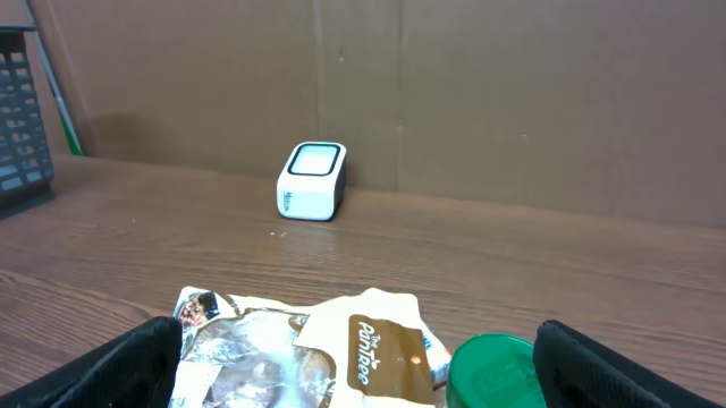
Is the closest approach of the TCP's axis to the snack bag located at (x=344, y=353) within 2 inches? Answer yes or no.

no

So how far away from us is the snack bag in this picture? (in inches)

10.9

